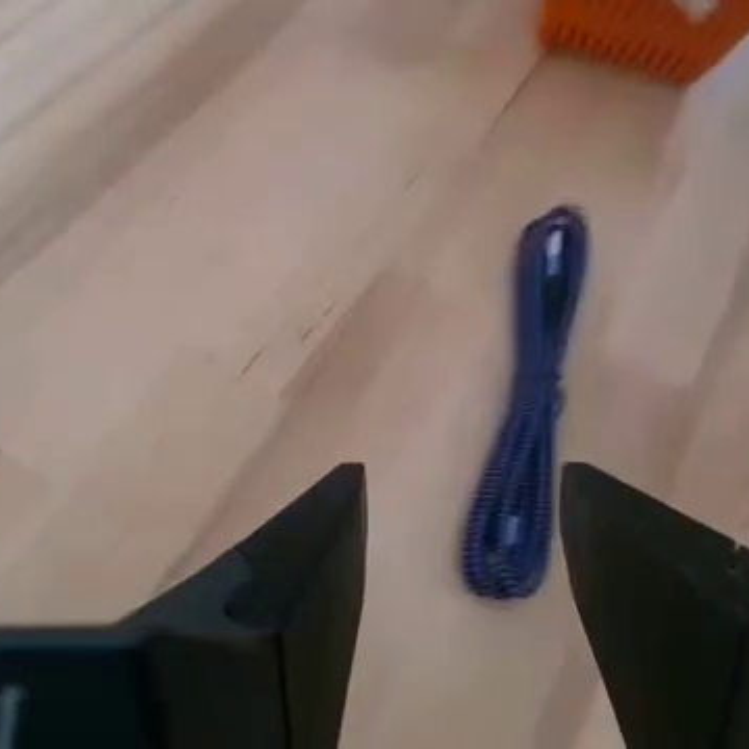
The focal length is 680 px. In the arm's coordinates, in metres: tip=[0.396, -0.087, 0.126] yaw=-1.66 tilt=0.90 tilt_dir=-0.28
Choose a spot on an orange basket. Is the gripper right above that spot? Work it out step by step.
Orange basket: at (639, 34)
Where the gripper would land: (350, 632)
Offset right in the image ≈ 0.124 m
Offset up in the image ≈ 0.277 m
Image right, in the arm's axes = (cos(yaw), sin(yaw)) = (cos(-1.66), sin(-1.66)) = (-0.089, -0.996)
Image up, in the arm's axes = (-sin(yaw), cos(yaw)) = (0.996, -0.089)
Move = offset right × image right + offset up × image up = 0.124 × (-0.089, -0.996) + 0.277 × (0.996, -0.089) = (0.265, -0.148) m
Goal = tip + move = (0.396, -0.087) + (0.265, -0.148) = (0.661, -0.235) m
Distance to move = √(0.265² + (-0.148)²) = 0.304 m
Lined up (within 0.02 m)? 0.304 ≥ 0.02, so no
